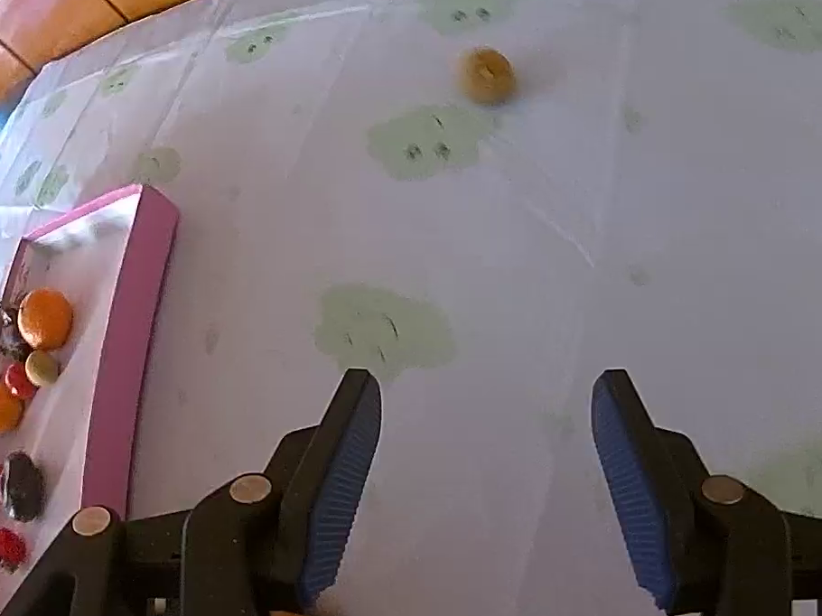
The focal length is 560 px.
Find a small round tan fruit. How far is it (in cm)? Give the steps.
Location: (489, 78)
Edges: (488, 48), (488, 105)
Apparent span = 105 − 48 = 57 px
Physical span ≈ 2.6 cm
Depth = focal length × physical span / apparent span = 560 × 2.6 / 57 = 25.5 cm
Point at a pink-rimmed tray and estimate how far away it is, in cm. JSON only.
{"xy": [107, 249], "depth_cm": 30.4}
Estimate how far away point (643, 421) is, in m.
0.098
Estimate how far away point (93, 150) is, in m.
0.385
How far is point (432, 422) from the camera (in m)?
0.194
